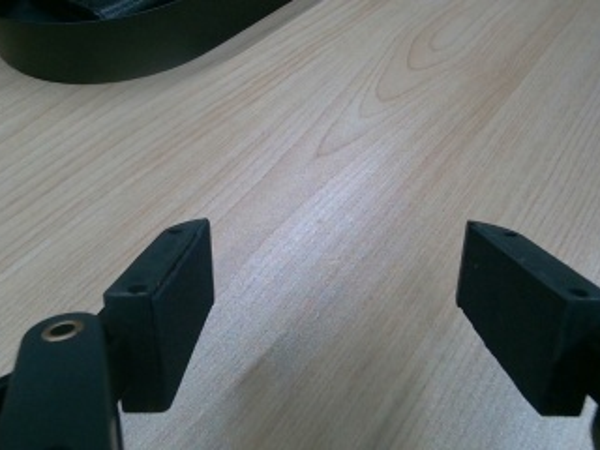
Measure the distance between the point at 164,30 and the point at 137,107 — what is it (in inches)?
1.54

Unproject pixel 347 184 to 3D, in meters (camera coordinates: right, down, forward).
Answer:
(0.019, -0.016, 0.160)

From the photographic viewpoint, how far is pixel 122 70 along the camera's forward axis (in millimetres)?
199

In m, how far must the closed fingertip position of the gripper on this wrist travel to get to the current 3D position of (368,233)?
0.037

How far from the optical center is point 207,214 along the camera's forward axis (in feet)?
0.503

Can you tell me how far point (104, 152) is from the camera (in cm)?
17.4

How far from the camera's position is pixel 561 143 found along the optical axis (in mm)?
170

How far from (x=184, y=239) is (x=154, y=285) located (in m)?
0.020

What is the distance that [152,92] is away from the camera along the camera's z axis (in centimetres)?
19.7

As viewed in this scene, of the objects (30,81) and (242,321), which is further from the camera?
(30,81)

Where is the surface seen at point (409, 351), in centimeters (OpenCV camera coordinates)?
(3.3, 3.8, 12.2)

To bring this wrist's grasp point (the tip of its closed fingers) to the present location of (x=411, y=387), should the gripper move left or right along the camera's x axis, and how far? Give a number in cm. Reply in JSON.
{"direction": "right", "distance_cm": 2.3}

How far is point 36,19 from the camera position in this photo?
238 millimetres

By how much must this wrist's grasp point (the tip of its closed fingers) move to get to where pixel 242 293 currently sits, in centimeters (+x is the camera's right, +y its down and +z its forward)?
(-2.8, 1.5, 2.1)

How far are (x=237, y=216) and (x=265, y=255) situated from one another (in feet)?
0.068

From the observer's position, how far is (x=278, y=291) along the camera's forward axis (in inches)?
5.28

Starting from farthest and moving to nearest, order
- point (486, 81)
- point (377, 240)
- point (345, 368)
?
point (486, 81) → point (377, 240) → point (345, 368)

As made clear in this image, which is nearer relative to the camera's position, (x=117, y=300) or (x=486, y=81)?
(x=117, y=300)

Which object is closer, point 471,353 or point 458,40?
point 471,353

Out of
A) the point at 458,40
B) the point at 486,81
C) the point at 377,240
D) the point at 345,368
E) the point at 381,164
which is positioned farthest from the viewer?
the point at 458,40

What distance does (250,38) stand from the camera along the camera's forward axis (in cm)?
22.3

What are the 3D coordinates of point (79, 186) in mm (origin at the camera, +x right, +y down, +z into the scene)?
(-89, -15, 163)

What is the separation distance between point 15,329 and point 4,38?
146 mm

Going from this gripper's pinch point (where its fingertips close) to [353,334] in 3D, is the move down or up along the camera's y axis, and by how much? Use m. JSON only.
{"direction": "down", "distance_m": 0.026}

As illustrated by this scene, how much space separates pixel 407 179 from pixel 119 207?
0.113m

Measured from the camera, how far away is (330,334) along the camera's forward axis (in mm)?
125

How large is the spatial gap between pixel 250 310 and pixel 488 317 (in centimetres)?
7.2
